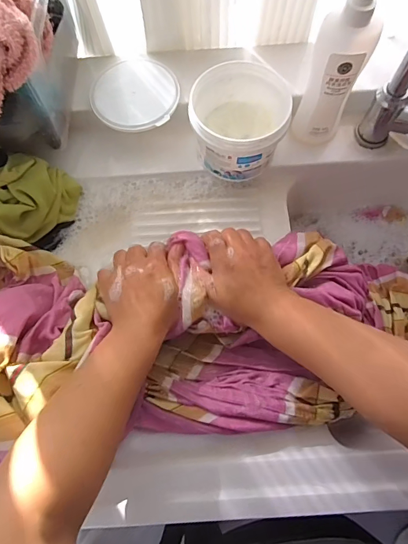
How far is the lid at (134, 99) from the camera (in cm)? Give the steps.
Edge pixels: (90, 94), (180, 94)
Physical size ≈ 13.1 cm
Apparent size = 180 - 90 = 90 px
Focal length ≈ 380 px
Distance from the camera = focal length * physical size / apparent size = 380 * 13.1 / 90 = 55.3 cm
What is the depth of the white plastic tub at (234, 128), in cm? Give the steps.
Edge pixels: (239, 60), (239, 182)
Physical size ≈ 16.7 cm
Apparent size = 182 - 60 = 122 px
Distance from the camera = focal length * physical size / apparent size = 380 * 16.7 / 122 = 52.0 cm
